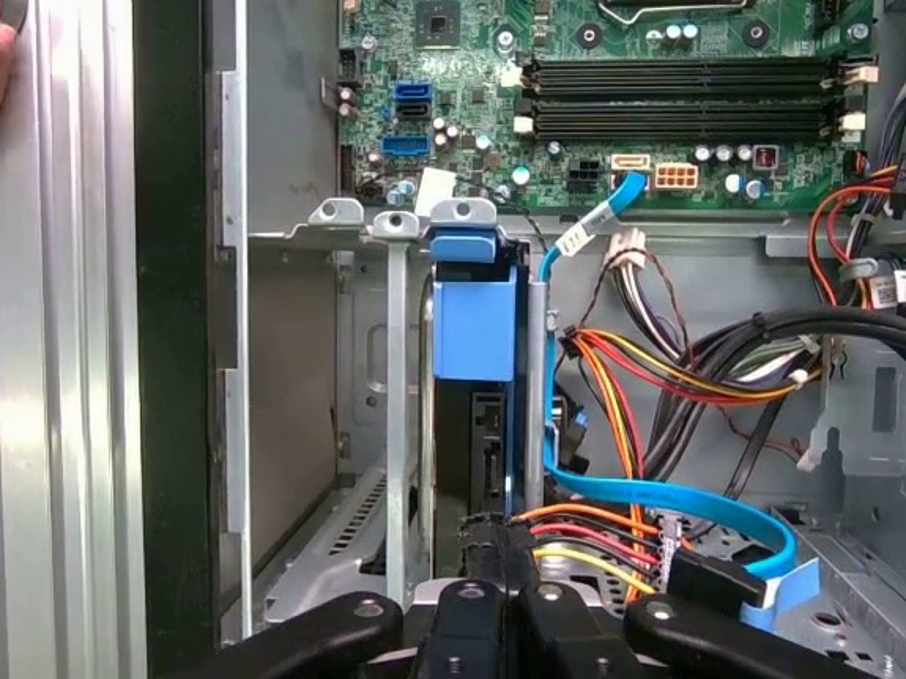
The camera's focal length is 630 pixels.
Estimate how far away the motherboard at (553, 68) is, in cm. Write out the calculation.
Physical size ~ 24.0 cm
Endpoints: (339, 68), (876, 68)
Size in the image = 876 - 339 = 537 px
Depth = focal length * physical size / size in the image = 630 * 24.0 / 537 = 28.2 cm
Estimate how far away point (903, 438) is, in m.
0.248
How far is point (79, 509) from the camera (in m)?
0.361
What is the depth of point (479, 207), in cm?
16.3
